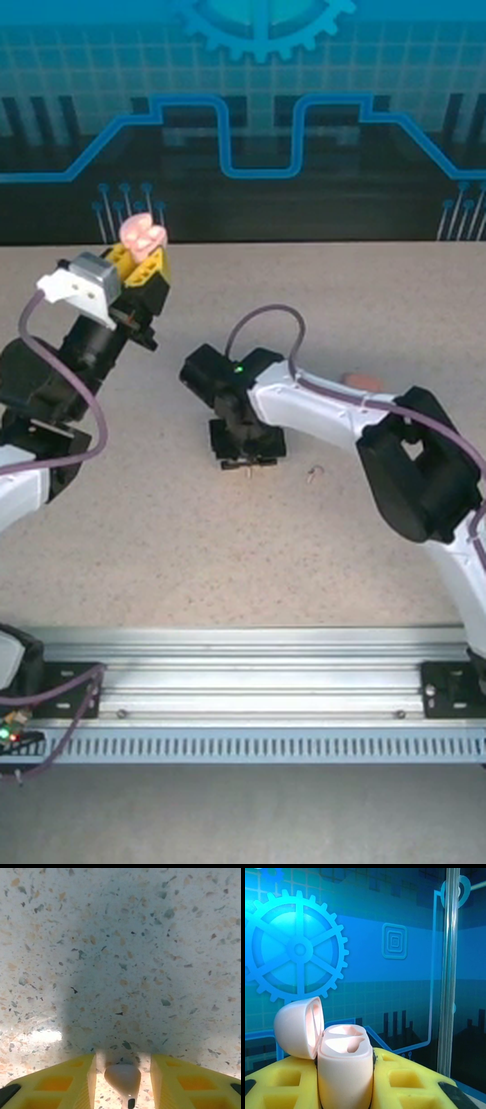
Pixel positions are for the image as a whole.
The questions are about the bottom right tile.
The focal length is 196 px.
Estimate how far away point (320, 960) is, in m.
0.528
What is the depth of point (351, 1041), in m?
0.076
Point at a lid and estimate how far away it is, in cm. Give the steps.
Pixel: (299, 1028)
Edge pixels: (299, 1000), (299, 1057)
Apparent size = 1057 - 1000 = 57 px
Physical size: about 2.2 cm
Distance from the camera = focal length * physical size / apparent size = 196 * 2.2 / 57 = 7.6 cm
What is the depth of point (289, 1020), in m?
0.070
